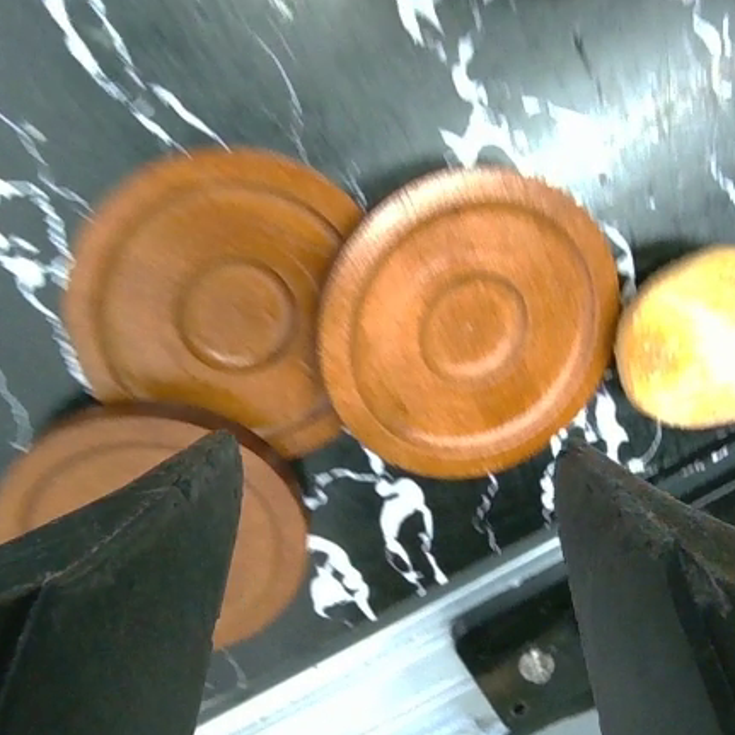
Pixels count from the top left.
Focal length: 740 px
<question>How far into the scene is the brown saucers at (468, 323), counting from the camera? No need to be exact.</question>
<answer>About 257 mm</answer>
<question>Right or left: which way to slide the gripper toward the brown saucers?</question>
<answer>Right</answer>
